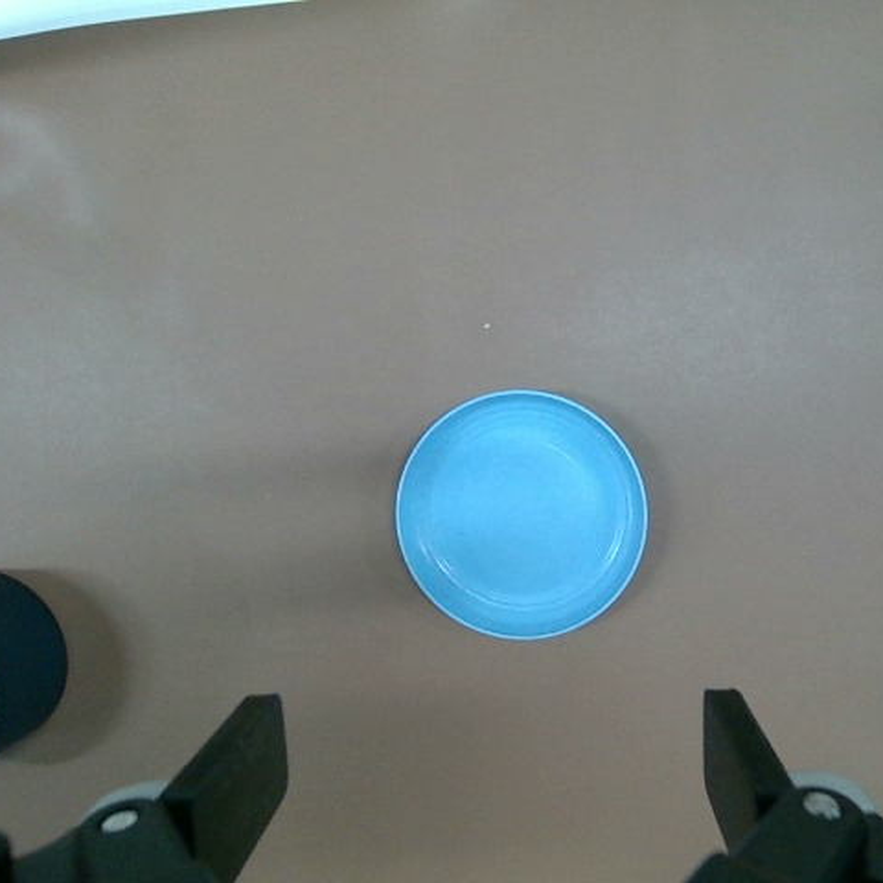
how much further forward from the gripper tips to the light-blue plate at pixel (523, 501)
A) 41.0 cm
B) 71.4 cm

A

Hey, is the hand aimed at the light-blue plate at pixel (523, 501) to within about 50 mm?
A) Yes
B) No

A

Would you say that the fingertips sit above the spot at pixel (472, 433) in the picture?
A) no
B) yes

A

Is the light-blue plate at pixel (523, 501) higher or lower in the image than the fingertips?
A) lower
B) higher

B

